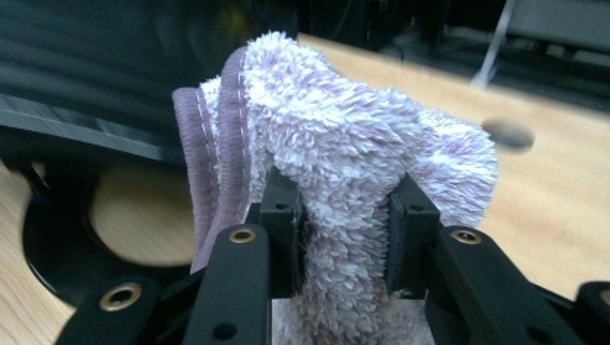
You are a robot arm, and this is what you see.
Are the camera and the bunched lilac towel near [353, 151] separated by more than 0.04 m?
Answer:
Yes.
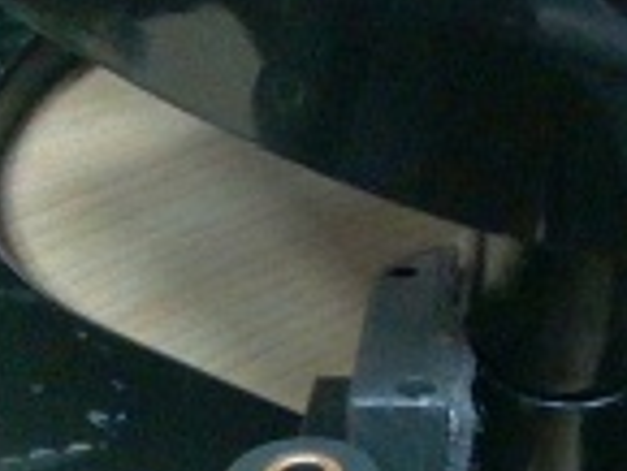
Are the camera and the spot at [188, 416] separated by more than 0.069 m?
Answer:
Yes.
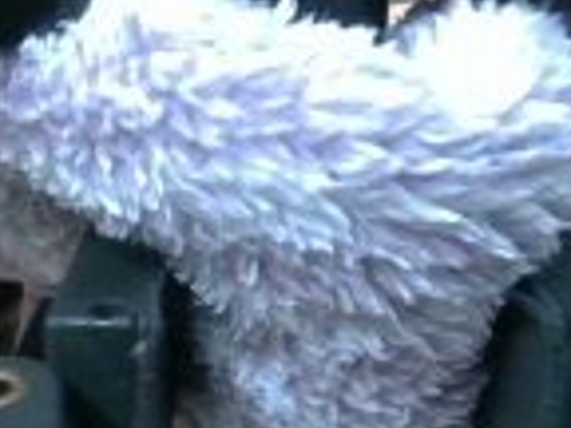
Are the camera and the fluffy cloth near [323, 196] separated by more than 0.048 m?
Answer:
Yes.
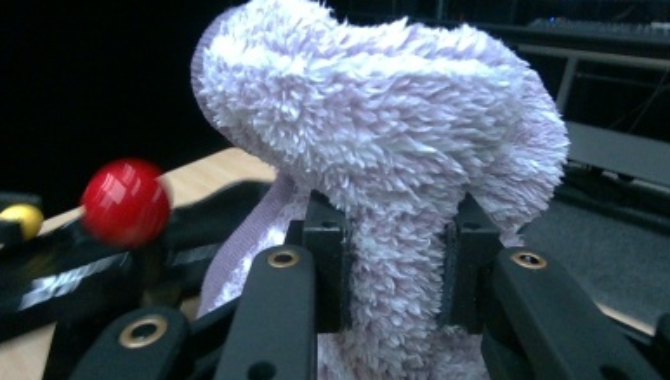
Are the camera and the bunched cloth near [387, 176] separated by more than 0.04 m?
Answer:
Yes.
